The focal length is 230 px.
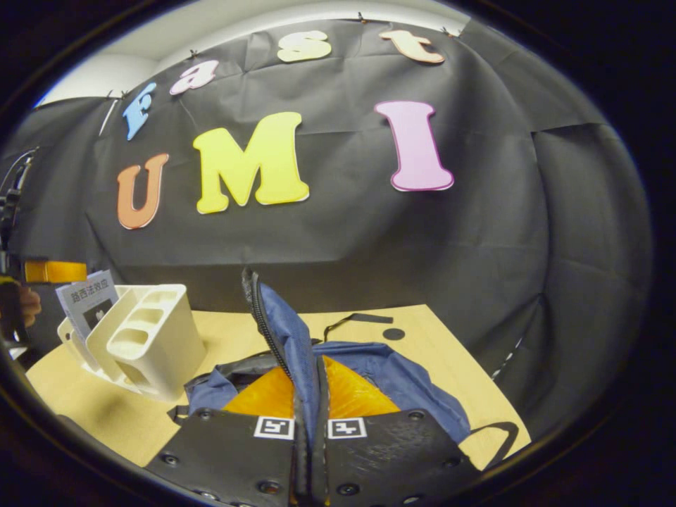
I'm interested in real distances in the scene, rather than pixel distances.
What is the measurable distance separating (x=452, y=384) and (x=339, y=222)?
484 mm

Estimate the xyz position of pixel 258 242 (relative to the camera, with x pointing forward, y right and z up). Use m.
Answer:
(0.605, -0.215, 0.037)

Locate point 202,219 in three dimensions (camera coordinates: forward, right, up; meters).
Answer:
(0.613, -0.405, 0.129)

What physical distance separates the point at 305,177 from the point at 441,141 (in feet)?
1.257

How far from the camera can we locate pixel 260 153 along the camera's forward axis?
0.575 meters

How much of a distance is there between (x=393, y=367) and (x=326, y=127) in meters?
0.655

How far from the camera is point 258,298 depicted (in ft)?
0.434

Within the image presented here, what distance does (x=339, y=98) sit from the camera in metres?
0.535

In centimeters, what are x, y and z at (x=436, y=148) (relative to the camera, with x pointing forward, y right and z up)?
(51.1, 26.5, 31.2)

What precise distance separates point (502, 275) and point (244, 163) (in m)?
0.831

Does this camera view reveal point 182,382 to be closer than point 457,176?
Yes

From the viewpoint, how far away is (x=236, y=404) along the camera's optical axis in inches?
2.86

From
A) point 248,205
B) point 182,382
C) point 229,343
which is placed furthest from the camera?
point 248,205

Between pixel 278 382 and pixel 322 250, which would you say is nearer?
pixel 278 382

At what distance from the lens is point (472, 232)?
1.840 ft

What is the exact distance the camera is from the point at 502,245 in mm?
544

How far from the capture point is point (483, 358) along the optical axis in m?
0.606

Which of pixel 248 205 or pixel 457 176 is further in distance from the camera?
pixel 248 205

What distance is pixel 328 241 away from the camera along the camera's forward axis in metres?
0.591

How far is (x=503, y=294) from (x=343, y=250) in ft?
1.699

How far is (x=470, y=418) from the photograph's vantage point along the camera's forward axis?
0.737 feet

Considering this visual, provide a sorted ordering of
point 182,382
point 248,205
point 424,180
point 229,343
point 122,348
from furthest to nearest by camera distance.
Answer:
1. point 248,205
2. point 424,180
3. point 229,343
4. point 182,382
5. point 122,348

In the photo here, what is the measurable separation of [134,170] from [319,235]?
81.3cm
